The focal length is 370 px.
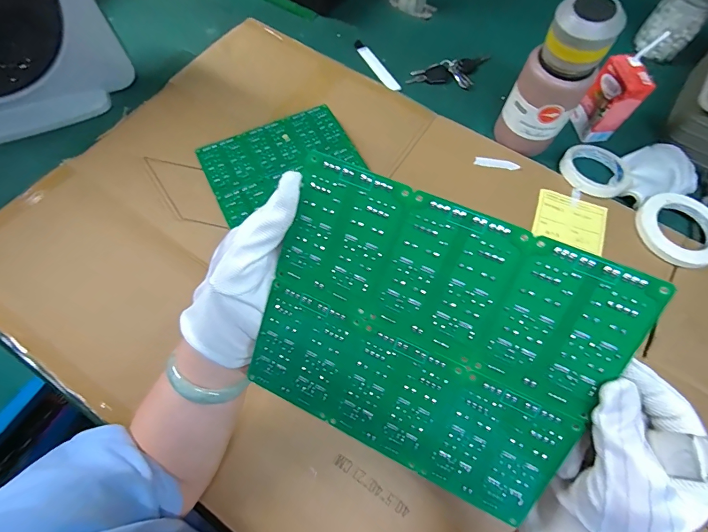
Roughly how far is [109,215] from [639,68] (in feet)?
2.604

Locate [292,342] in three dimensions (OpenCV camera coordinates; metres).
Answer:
(-0.044, 0.055, 0.264)

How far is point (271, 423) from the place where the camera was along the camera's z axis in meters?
0.408

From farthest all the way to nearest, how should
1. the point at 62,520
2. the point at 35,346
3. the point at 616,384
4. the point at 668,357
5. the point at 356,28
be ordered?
the point at 356,28 > the point at 35,346 > the point at 668,357 > the point at 62,520 > the point at 616,384

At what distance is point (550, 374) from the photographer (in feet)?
0.691

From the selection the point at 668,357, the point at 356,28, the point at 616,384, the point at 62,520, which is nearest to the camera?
the point at 616,384

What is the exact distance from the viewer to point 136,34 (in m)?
0.637

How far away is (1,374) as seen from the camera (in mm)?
543

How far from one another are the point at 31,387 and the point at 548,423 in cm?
65.7

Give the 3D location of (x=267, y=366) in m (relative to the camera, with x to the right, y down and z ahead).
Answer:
(-0.064, 0.075, 0.275)

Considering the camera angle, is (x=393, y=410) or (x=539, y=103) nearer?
(x=393, y=410)

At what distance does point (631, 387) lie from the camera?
195 millimetres

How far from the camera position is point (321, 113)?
56.6cm

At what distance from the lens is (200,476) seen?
34.9 cm

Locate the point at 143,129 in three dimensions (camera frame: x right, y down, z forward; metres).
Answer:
(-0.328, -0.212, 0.577)

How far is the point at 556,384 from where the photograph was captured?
0.210 m

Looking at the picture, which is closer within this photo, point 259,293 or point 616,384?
point 616,384

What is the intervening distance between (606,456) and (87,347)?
26.54 inches

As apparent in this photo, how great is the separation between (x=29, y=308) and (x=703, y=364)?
88.7cm

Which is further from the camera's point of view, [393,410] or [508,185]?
[508,185]

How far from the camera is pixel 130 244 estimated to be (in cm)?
59.5

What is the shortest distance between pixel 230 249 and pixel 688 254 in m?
0.576

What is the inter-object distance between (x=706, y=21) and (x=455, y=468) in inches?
32.77
